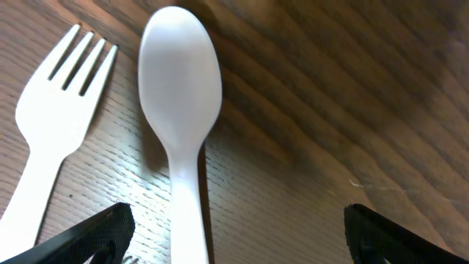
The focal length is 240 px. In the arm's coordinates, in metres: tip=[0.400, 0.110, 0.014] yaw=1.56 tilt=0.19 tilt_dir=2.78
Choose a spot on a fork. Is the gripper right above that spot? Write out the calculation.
Fork: pixel (54, 110)
Where the gripper would land: (230, 184)
Error right in the picture ≈ -0.075 m
Error up in the picture ≈ 0.039 m
Picture right, in the arm's axes = (cos(yaw), sin(yaw)) = (cos(1.56), sin(1.56)) = (0.011, 1.000)
Picture up, in the arm's axes = (-sin(yaw), cos(yaw)) = (-1.000, 0.011)
Move = error right * picture right + error up * picture up = -0.075 * (0.011, 1.000) + 0.039 * (-1.000, 0.011) = (-0.040, -0.075) m
New position = tip + move = (0.400, 0.110) + (-0.040, -0.075) = (0.360, 0.035) m
Length of the move = sqrt((-0.040)^2 + (-0.075)^2) = 0.085 m
Lined up (within 0.02 m)? 0.085 >= 0.02, so no
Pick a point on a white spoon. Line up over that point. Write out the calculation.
White spoon: pixel (179, 79)
Where the gripper would land: (230, 184)
Error right in the picture ≈ -0.022 m
Error up in the picture ≈ 0.053 m
Picture right, in the arm's axes = (cos(yaw), sin(yaw)) = (cos(1.56), sin(1.56)) = (0.011, 1.000)
Picture up, in the arm's axes = (-sin(yaw), cos(yaw)) = (-1.000, 0.011)
Move = error right * picture right + error up * picture up = -0.022 * (0.011, 1.000) + 0.053 * (-1.000, 0.011) = (-0.053, -0.021) m
New position = tip + move = (0.400, 0.110) + (-0.053, -0.021) = (0.347, 0.089) m
Length of the move = sqrt((-0.053)^2 + (-0.021)^2) = 0.057 m
Already lined up (within 0.02 m)? 0.057 >= 0.02, so no
